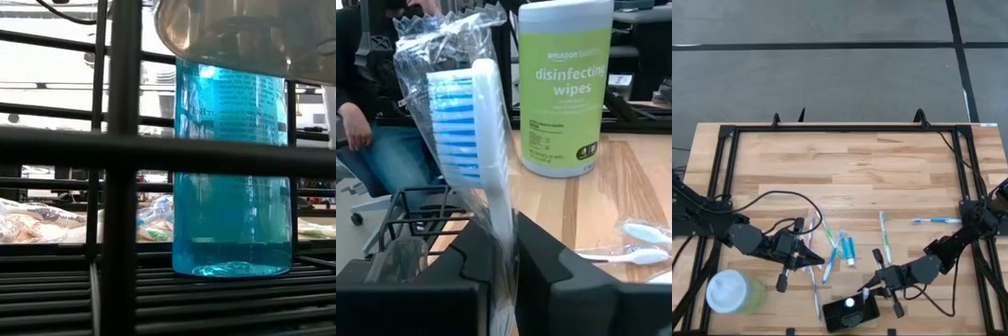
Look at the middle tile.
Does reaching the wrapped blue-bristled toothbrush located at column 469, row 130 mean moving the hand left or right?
Left.
